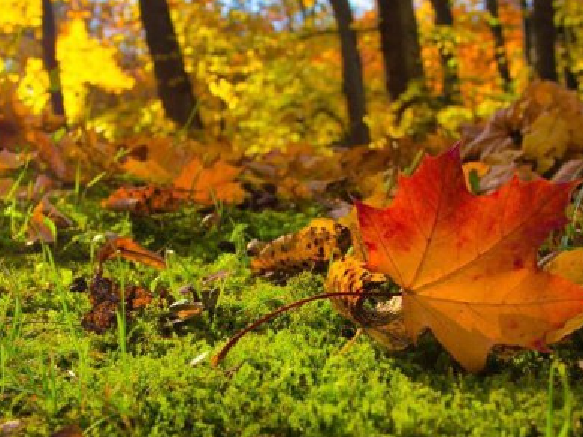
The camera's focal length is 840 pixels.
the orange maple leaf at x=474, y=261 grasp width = 9.6 centimeters
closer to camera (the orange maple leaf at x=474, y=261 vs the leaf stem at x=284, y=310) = The orange maple leaf
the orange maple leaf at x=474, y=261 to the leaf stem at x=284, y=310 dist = 10.4 centimeters
